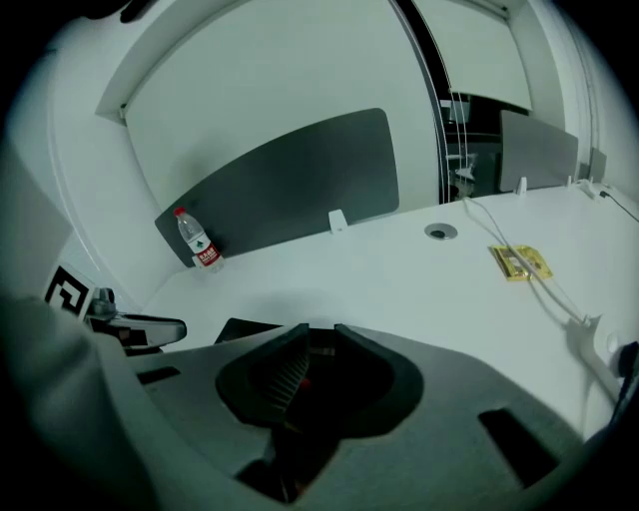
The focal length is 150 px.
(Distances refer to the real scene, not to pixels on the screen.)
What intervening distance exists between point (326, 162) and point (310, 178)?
5.1 centimetres

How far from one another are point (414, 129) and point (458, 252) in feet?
1.44

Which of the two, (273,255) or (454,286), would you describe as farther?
(273,255)

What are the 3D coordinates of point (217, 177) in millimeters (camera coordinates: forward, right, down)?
(312, -263, -188)

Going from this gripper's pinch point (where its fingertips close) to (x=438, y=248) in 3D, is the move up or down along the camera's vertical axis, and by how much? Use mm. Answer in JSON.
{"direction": "up", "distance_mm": 59}

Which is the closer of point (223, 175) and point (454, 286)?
point (454, 286)

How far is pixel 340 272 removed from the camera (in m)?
0.26

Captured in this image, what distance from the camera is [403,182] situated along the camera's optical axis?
47.1 centimetres

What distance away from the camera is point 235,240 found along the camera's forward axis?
427 mm

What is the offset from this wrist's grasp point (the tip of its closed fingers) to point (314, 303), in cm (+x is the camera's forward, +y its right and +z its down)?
(12.0, -0.5, 2.9)

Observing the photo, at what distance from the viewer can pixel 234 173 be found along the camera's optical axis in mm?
308

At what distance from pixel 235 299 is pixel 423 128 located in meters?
0.74

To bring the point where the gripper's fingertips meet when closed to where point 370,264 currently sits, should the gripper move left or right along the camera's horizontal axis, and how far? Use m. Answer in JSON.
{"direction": "right", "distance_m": 0.094}

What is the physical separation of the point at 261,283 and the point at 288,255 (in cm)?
9.9

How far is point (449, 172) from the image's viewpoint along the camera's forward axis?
447 millimetres

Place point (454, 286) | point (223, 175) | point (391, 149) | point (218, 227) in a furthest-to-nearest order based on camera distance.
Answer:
point (218, 227) → point (223, 175) → point (391, 149) → point (454, 286)

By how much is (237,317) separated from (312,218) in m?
0.28

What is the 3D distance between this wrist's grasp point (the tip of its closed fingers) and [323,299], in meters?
0.12

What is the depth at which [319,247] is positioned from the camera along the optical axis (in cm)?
35.4

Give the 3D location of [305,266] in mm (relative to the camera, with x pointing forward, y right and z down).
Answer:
(310, -35, 33)

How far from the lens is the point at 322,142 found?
268mm

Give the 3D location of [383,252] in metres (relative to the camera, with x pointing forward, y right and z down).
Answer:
(0.270, 0.117, 0.001)

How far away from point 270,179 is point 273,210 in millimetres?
78

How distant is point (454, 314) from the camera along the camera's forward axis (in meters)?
0.14

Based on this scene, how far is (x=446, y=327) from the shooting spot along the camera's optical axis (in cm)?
13.2

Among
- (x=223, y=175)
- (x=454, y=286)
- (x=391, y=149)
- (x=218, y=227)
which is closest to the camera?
(x=454, y=286)

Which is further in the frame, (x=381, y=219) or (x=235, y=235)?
(x=235, y=235)
